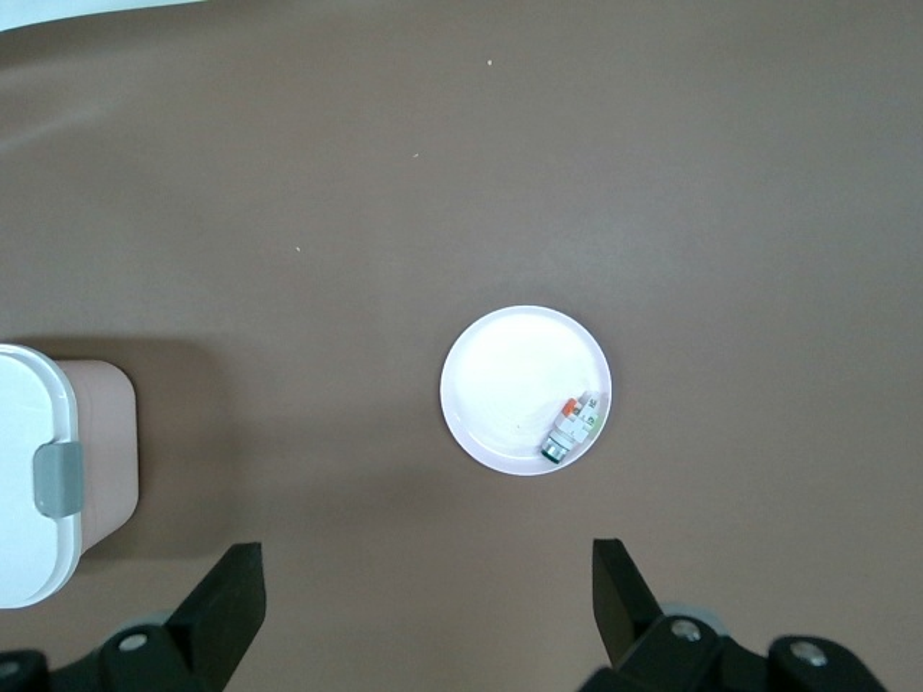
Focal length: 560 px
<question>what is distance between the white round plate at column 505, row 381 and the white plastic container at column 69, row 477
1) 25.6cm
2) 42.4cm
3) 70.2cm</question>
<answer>2)</answer>
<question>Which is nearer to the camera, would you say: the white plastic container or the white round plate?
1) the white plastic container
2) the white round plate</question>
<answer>1)</answer>
